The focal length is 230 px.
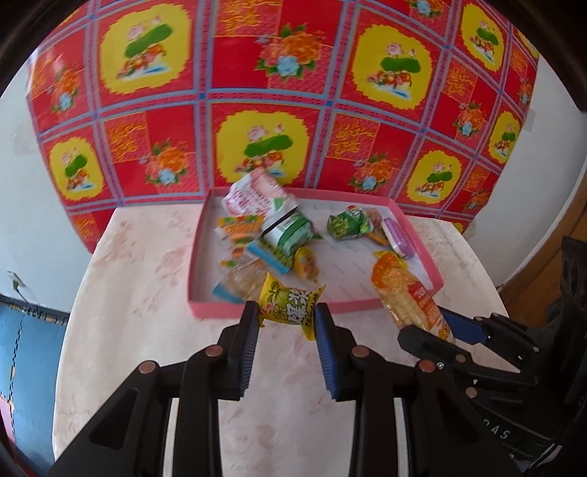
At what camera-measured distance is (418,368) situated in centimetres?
6.3

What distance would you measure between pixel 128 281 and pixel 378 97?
36.7 cm

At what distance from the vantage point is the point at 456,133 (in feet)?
0.795

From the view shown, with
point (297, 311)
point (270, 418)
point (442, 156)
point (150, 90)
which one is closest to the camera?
point (297, 311)

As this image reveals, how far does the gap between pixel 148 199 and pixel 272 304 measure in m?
0.282

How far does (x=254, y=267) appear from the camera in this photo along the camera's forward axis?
20.6 cm

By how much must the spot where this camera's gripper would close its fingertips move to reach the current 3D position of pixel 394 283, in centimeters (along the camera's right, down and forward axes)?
(7.7, -1.2, 1.2)

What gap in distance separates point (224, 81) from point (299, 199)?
189 mm

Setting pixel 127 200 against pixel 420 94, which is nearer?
pixel 420 94

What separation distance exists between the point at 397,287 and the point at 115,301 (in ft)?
0.863

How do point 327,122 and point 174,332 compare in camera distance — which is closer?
point 174,332

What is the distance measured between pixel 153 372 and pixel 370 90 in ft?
1.043

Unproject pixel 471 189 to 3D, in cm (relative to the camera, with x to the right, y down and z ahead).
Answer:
(38.5, -12.4, 32.9)

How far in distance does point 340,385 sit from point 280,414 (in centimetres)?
12.1

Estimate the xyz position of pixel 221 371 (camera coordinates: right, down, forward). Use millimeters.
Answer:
(-23, 44, 71)

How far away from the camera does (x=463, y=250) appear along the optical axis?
31.6cm

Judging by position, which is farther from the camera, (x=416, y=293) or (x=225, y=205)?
(x=225, y=205)

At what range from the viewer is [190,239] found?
258mm

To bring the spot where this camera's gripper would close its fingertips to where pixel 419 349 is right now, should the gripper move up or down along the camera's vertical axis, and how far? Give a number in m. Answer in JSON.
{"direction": "down", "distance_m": 0.030}

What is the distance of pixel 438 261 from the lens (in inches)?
11.40

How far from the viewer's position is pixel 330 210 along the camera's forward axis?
12.93 inches

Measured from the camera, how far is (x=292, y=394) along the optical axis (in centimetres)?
16.0

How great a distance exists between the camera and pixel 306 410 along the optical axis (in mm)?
152

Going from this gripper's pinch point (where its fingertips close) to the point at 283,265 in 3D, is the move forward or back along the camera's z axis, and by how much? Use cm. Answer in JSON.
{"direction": "forward", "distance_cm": 8.7}

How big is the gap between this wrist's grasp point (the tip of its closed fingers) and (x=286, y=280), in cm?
10.6

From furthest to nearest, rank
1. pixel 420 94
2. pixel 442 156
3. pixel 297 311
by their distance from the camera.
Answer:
pixel 442 156 > pixel 420 94 > pixel 297 311

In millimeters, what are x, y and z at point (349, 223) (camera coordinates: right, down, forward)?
(81, -33, 273)
